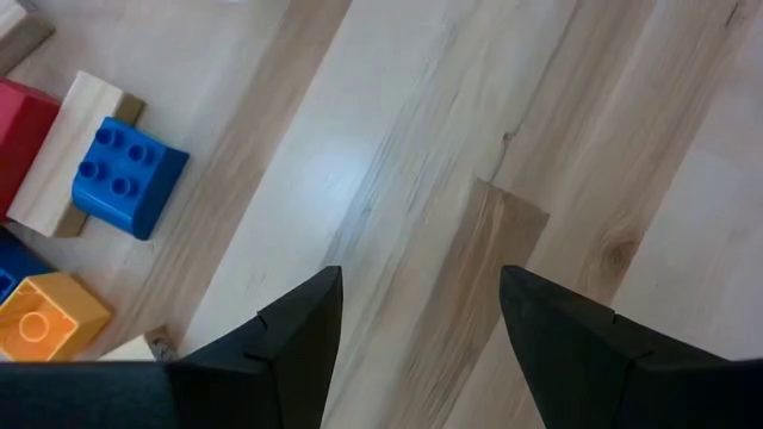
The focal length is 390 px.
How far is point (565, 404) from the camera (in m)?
0.07
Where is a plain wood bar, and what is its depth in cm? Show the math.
Position in the image: (69, 149)
Edge pixels: (39, 231), (112, 85)
Apparent size = √((112 - 39)² + (231 - 85)²) = 163 px
Real size ≈ 7.5 cm
Distance from the camera = focal length × real size / apparent size = 390 × 7.5 / 163 = 17.9 cm
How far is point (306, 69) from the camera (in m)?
0.19
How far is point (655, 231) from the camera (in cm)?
18.2
